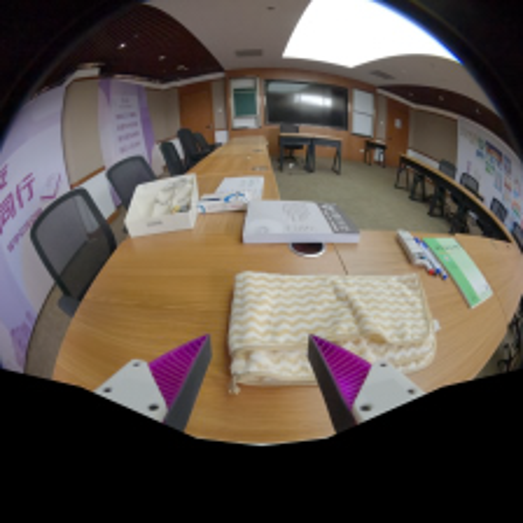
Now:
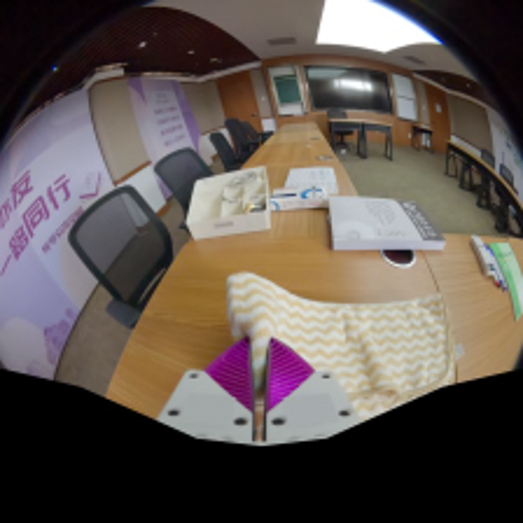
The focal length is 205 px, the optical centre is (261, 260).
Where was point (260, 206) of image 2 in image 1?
[185, 207]
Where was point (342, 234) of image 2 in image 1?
[251, 229]
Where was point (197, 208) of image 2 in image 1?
[135, 210]
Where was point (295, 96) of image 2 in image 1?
[251, 110]
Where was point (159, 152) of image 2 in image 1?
[114, 158]
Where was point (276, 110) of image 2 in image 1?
[230, 123]
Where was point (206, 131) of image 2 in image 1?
[160, 140]
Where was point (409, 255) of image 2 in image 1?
[319, 247]
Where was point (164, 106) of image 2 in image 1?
[126, 111]
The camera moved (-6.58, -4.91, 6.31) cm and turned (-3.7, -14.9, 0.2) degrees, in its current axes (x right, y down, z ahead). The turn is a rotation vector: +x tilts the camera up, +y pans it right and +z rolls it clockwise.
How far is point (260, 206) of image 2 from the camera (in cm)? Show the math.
Match in image 1: (185, 207)
Lens distortion: too large to triangulate
Depth ~ 50.4 cm
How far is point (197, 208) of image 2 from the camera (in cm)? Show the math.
Match in image 1: (135, 210)
Lens distortion: too large to triangulate
Depth ~ 56.3 cm
